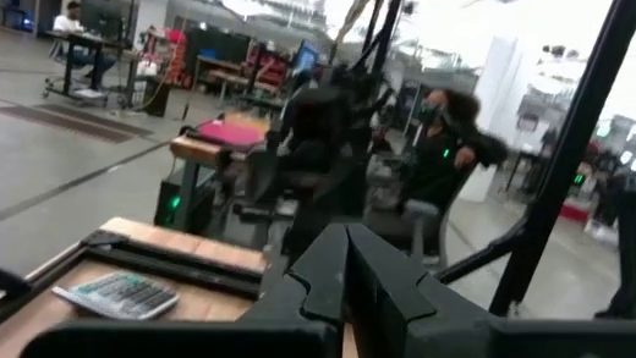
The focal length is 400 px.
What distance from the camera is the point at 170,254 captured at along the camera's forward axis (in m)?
0.726

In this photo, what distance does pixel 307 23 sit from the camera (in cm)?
472.8

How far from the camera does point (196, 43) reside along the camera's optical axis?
193.38 inches

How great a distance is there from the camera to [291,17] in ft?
15.507

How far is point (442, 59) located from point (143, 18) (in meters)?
3.728

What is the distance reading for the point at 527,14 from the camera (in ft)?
14.579

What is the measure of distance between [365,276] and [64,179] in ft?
11.814

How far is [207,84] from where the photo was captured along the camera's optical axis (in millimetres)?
5051

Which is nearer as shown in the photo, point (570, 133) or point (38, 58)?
point (570, 133)

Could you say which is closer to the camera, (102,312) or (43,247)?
(102,312)

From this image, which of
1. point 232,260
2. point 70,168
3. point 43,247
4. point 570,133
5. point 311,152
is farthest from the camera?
point 70,168

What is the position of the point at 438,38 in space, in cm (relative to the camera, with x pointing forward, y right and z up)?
(471.0, 144.0, 168.4)

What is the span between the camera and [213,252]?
0.785 meters

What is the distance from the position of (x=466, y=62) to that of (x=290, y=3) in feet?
7.296

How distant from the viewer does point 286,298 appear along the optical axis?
0.211 ft

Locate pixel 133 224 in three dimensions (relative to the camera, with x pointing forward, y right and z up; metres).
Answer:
(0.812, -0.380, -0.093)

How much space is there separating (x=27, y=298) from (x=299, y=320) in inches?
24.84

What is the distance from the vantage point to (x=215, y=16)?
480.8 centimetres

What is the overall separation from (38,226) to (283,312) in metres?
2.867

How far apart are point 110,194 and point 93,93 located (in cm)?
288.7

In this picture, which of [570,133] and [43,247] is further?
[43,247]

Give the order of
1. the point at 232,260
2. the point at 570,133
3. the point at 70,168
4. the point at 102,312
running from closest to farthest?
the point at 102,312, the point at 570,133, the point at 232,260, the point at 70,168

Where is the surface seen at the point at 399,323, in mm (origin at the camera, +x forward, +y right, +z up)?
(62, 13, -23)
